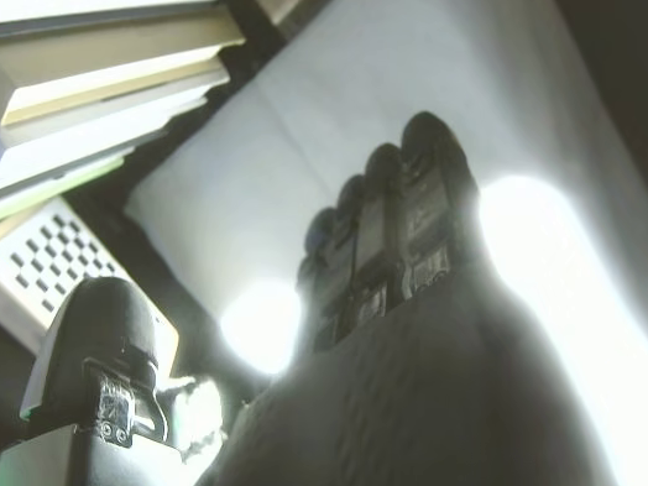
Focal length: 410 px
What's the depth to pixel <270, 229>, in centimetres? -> 46.8 centimetres
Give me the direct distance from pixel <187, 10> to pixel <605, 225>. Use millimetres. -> 363 millimetres
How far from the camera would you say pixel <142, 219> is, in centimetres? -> 58.2 centimetres
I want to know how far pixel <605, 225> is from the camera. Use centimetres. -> 35.5 centimetres
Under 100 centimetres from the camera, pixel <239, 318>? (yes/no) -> yes
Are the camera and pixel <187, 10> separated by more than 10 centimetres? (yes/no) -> yes
